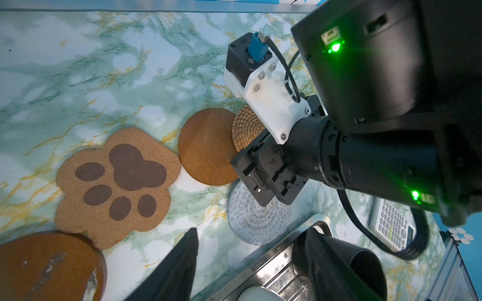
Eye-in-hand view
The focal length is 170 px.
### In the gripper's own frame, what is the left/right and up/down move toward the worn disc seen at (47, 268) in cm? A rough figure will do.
Just 20 cm to the left and 9 cm down.

